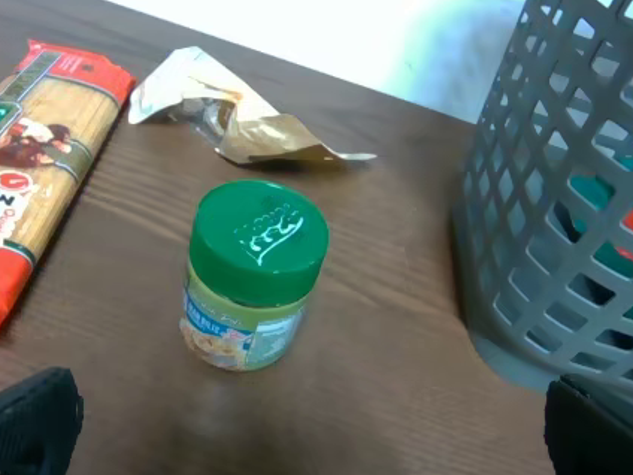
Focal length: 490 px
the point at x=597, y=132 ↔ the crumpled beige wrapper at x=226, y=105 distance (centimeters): 27.9
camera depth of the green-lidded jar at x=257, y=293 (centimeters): 21.6
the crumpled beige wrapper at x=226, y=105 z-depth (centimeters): 40.1
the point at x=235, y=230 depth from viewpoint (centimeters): 22.1
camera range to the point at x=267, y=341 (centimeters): 24.7
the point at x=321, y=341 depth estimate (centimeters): 29.7
